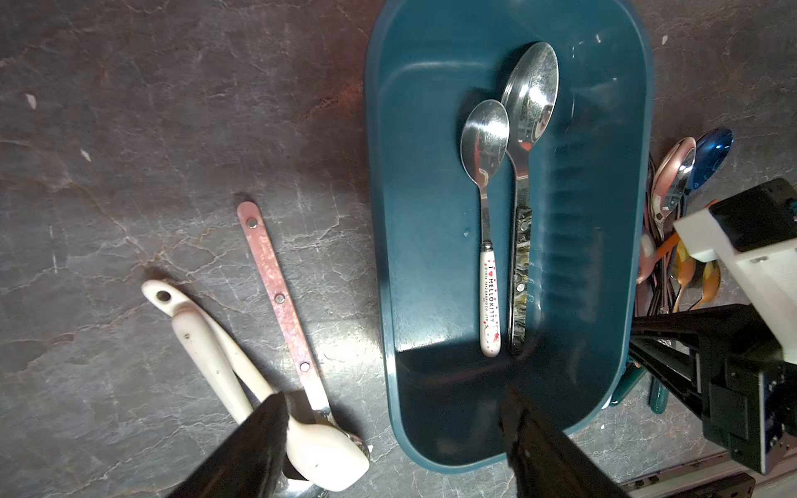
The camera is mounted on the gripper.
Operator: Which side should I shove the white ceramic spoon at 207,345 from, right or left, so it slides out of the frame across the more distant side edge?
Robot: left
Operator: Sorting detections by x descending, would the pink-handled spoon at 276,280 come after or before an object sitting exactly at the image centre?
Robot: after
Operator: Sweeping right in the camera image, does the gripper travel away from or toward the white ceramic spoon at 207,345?
Robot: away from
